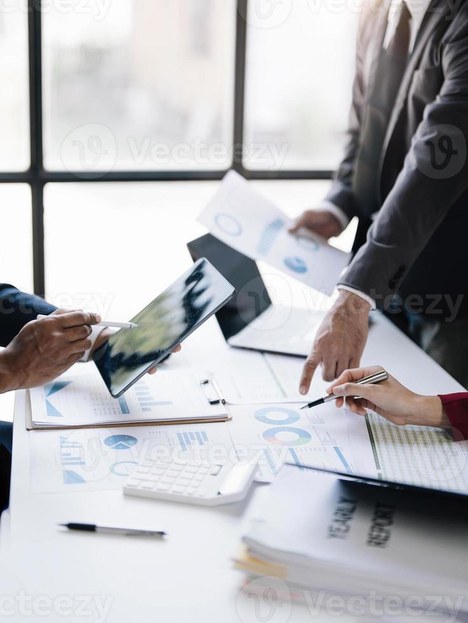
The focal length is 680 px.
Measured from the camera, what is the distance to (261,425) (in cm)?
134

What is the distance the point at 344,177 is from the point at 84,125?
1257 mm

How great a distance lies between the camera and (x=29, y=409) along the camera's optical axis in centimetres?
137

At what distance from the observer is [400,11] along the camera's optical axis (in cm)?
192

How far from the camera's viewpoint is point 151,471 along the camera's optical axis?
44.3 inches

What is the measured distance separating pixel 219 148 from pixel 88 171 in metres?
0.60

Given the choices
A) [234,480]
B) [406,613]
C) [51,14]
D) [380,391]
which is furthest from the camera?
[51,14]

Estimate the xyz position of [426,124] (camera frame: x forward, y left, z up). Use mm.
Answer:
(1712, -487, 472)

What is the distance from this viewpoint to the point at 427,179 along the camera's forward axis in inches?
65.8

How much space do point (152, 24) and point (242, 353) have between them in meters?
1.78

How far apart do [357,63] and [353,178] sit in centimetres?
37

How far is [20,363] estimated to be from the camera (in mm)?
1356

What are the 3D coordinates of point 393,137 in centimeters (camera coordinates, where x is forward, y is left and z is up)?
(193, -46, 50)

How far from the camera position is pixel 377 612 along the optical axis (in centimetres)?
86

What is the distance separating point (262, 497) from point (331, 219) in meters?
1.20

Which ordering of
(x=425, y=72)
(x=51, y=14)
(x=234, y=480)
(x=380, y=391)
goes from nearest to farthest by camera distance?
(x=234, y=480) → (x=380, y=391) → (x=425, y=72) → (x=51, y=14)

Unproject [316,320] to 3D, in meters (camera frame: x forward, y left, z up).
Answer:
(1.93, -0.23, -0.02)

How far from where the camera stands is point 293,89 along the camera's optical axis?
3.13 m

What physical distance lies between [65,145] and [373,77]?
1.39m

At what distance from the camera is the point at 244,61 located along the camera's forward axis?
2906mm

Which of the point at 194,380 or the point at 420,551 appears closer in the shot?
the point at 420,551

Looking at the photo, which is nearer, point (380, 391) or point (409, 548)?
point (409, 548)
